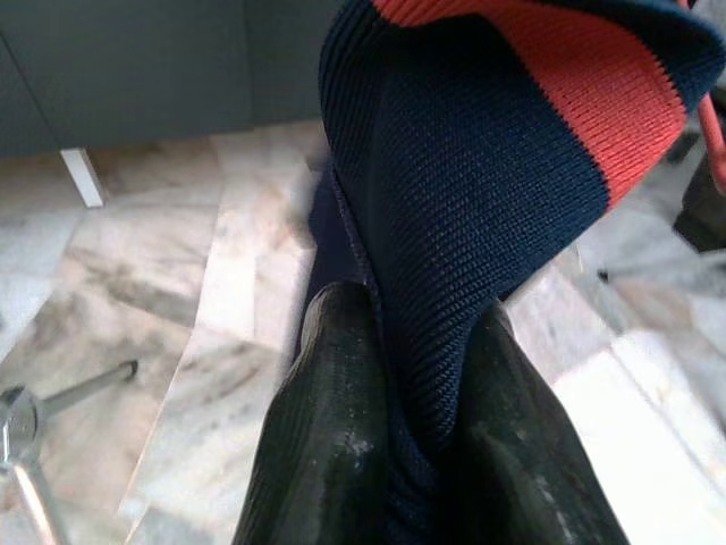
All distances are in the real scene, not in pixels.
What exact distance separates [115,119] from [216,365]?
494mm

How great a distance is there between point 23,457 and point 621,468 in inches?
34.56

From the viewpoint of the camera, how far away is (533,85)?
61 millimetres

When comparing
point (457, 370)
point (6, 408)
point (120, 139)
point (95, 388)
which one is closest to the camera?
point (457, 370)

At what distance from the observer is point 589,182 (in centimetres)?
6.3

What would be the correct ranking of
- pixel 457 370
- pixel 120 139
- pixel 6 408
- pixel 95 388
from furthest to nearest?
pixel 120 139 > pixel 95 388 > pixel 6 408 > pixel 457 370

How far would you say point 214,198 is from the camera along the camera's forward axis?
3.633ft

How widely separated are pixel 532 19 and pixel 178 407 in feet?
2.811

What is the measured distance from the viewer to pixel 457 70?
0.205 ft

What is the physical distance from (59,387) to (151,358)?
0.154m

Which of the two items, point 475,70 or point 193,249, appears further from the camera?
point 193,249

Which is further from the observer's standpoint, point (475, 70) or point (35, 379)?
point (35, 379)

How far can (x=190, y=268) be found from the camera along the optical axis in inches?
38.35

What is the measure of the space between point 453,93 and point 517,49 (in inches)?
0.40

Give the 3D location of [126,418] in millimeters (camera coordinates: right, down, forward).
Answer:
(-412, 248, 775)

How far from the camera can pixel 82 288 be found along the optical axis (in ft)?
3.022

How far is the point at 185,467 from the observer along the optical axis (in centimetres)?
73.6

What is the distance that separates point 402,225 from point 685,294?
1.234 m

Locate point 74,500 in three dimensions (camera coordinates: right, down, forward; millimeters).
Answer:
(-449, 347, 695)

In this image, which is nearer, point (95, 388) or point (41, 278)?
point (95, 388)

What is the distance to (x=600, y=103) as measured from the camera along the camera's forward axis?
0.201 feet

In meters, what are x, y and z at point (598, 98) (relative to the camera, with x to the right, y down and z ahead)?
(0.031, -0.024, 0.061)

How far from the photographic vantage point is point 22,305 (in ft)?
2.915
